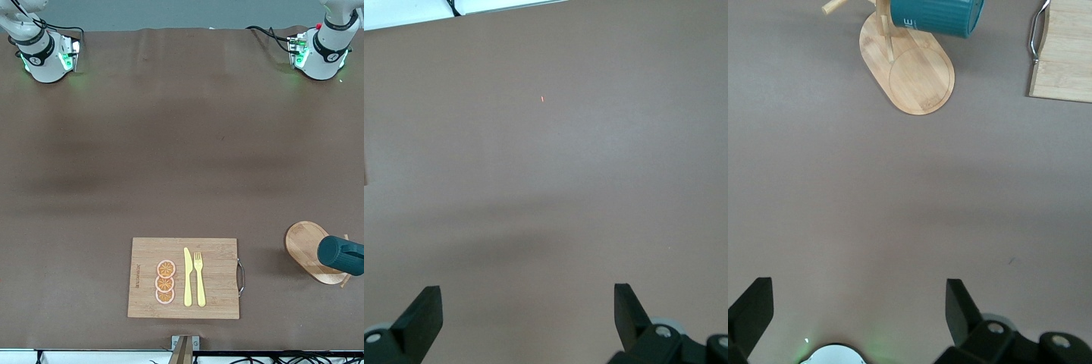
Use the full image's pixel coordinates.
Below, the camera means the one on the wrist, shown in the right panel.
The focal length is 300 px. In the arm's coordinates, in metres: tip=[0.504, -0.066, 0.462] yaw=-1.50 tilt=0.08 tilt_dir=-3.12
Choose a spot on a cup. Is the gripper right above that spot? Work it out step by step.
Cup: at (936, 15)
Where the gripper would land: (873, 177)
Gap right in the image ≈ 0.082 m
Gap up in the image ≈ 0.224 m
Image right, in the arm's axes = (cos(yaw), sin(yaw)) = (cos(-1.50), sin(-1.50)) = (0.071, -0.997)
Image up, in the arm's axes = (-sin(yaw), cos(yaw)) = (0.997, 0.071)
Move = gap right × image right + gap up × image up = 0.082 × (0.071, -0.997) + 0.224 × (0.997, 0.071) = (0.229, -0.066) m
Target = tip + move = (0.504, -0.066) + (0.229, -0.066) = (0.733, -0.132) m
Distance to move = √(0.229² + (-0.066)²) = 0.238 m
Lined up (within 0.02 m)? 0.238 ≥ 0.02, so no
